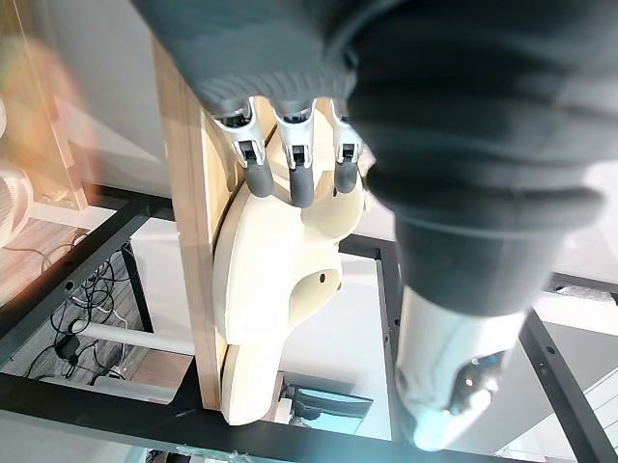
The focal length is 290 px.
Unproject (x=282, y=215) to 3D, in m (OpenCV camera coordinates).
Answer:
(-0.016, -0.011, 0.133)

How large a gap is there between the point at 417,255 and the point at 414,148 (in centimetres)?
2.2

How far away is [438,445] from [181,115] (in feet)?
0.465

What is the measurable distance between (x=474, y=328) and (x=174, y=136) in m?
0.099

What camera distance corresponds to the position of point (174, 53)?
0.200 ft

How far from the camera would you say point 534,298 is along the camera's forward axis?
0.063m

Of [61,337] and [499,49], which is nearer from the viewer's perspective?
[499,49]

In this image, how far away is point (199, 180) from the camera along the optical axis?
9.8cm

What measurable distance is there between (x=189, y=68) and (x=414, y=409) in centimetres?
11.4

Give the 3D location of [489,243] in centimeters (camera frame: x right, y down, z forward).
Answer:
(3.1, 0.1, 5.2)

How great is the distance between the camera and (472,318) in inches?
2.50

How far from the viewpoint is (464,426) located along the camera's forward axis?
9.3cm

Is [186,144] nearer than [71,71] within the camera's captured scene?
Yes

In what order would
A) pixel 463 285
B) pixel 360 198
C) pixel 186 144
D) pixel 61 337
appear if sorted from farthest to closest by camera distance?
pixel 61 337, pixel 360 198, pixel 186 144, pixel 463 285

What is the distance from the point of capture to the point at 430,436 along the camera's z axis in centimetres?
9.9

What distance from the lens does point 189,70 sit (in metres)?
0.066

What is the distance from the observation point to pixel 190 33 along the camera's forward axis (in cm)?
5.3

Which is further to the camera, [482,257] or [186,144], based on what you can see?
[186,144]

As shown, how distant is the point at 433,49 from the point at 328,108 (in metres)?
0.104

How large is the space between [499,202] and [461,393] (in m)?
0.061

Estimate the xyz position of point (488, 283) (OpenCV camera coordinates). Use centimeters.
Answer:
(3.3, 0.9, 5.7)

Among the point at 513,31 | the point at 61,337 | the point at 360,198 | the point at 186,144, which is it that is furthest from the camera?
the point at 61,337

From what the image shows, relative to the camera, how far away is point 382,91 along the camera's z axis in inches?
2.07
